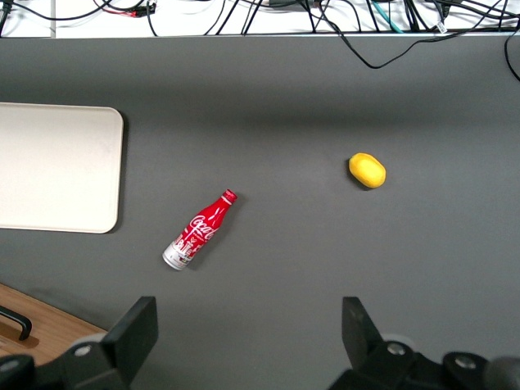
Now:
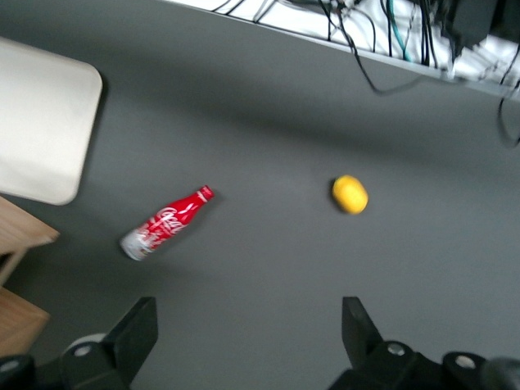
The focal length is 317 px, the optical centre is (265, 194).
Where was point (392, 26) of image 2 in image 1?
[373, 4]
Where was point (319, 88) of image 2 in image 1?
[315, 77]
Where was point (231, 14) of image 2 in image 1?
[220, 33]
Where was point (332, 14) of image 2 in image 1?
[313, 8]
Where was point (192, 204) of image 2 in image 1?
[219, 208]
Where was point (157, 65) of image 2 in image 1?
[166, 92]
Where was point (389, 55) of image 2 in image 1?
[377, 31]
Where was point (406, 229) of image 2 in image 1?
[434, 193]
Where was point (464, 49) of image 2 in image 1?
[452, 8]
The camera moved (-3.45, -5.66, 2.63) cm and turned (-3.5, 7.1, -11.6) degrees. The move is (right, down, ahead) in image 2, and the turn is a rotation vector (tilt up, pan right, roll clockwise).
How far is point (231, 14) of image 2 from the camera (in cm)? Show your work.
In image 1: (220, 33)
Lens distortion: small
Without the rotation = (220, 33) rotated by (3.5, -7.1, 11.6) degrees = (215, -6)
Parallax in y = -6 - 14 = -20 px
Pixels from centre = -6 - 194 = -200 px
Depth = (focal length · move down - pixels from centre · move ahead) / parallax = (317 · (-5.66) - (-200) · 2.63) / (-20) = (-1794.22 - (-526)) / (-20) = -1268.22 / (-20) = 63.4 cm
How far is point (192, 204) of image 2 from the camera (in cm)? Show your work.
In image 1: (219, 208)
Lens distortion: small
Without the rotation = (219, 208) rotated by (3.5, -7.1, 11.6) degrees = (178, 175)
Parallax in y = 175 - 204 = -29 px
Pixels from centre = 175 - 194 = -19 px
Depth = (focal length · move down - pixels from centre · move ahead) / parallax = (317 · (-5.66) - (-19) · 2.63) / (-29) = (-1794.22 - (-49.97)) / (-29) = -1744.25 / (-29) = 60.1 cm
